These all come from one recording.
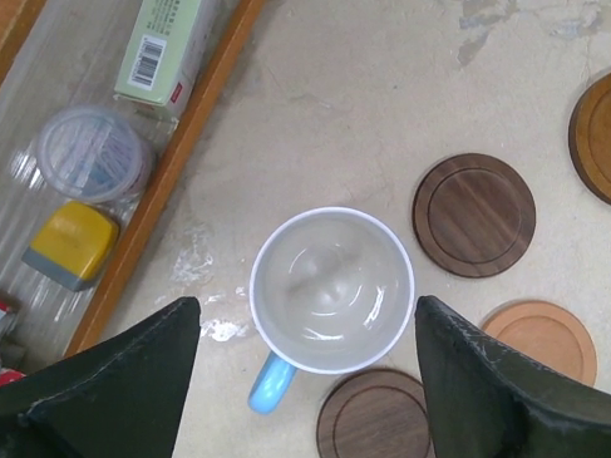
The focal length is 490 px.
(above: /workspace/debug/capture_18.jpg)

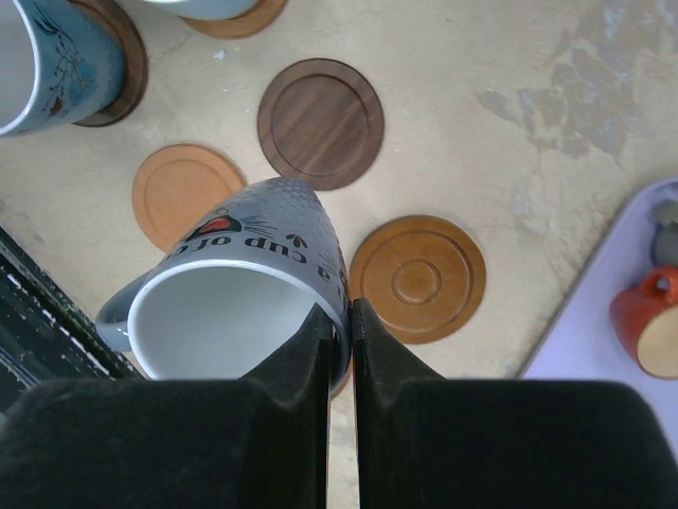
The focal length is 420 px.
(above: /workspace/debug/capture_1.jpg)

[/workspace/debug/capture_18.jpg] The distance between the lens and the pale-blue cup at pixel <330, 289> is 33.8 cm.
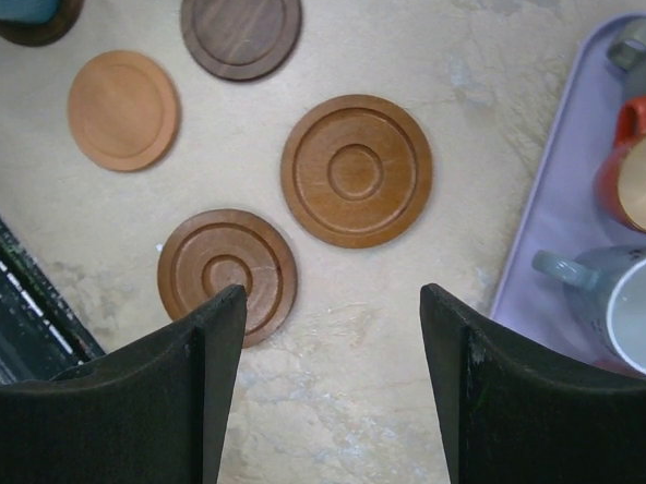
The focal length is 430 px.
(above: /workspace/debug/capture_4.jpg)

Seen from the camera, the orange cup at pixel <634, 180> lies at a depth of 25.3 cm.
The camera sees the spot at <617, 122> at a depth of 26.1 cm.
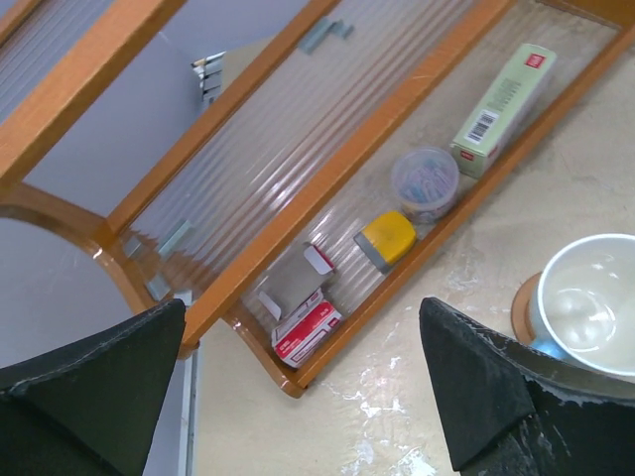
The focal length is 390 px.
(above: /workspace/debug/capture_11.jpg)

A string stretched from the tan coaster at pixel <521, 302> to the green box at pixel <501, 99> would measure 17.9 cm.
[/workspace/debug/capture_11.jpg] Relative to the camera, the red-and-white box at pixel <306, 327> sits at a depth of 35.7 cm.
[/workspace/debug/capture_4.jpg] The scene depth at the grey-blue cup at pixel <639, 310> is 27.8 cm.
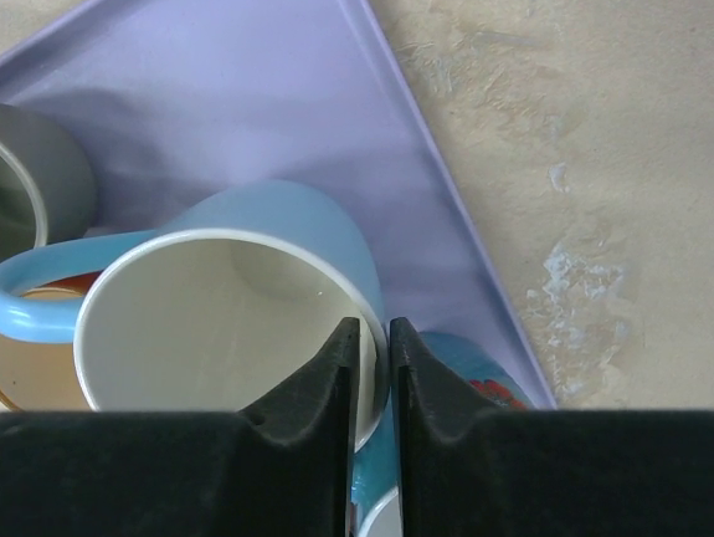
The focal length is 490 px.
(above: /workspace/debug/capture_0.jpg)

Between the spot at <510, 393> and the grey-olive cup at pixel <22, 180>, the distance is 18.3 cm.
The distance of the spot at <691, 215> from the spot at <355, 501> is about 20.0 cm.
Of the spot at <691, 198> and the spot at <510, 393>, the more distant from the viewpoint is the spot at <691, 198>.
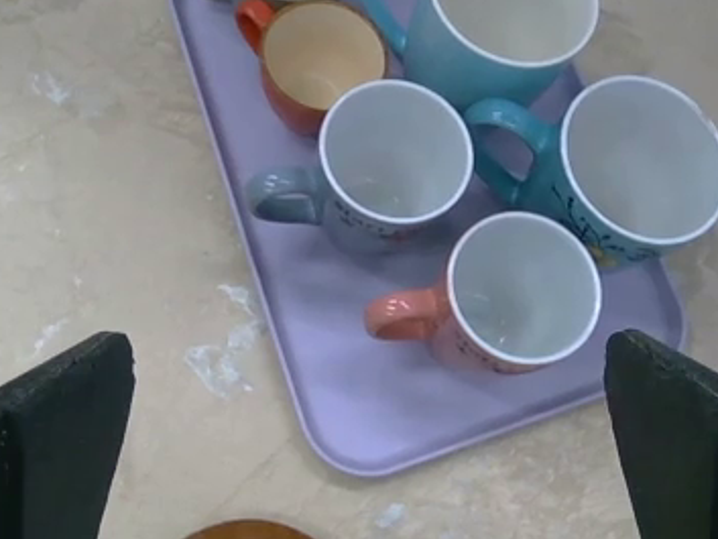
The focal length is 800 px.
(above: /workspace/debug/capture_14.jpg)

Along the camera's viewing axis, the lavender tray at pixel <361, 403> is 40.2 cm out.
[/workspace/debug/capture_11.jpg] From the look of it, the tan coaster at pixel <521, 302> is 33.2 cm from the camera.
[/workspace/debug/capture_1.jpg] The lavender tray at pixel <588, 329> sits 35.3 cm from the camera.
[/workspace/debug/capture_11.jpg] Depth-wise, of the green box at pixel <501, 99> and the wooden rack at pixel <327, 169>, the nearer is the wooden rack.
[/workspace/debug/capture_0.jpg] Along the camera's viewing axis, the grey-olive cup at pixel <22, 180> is 16.0 cm out.
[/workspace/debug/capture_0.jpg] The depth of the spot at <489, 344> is 24.5 cm.
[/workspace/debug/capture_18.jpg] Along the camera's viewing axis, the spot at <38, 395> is 7.7 cm out.
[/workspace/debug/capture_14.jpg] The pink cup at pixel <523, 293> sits 39.0 cm from the camera.
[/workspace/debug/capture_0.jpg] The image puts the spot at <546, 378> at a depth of 25.6 cm.
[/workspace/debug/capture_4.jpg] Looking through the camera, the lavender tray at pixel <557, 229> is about 29.8 cm away.
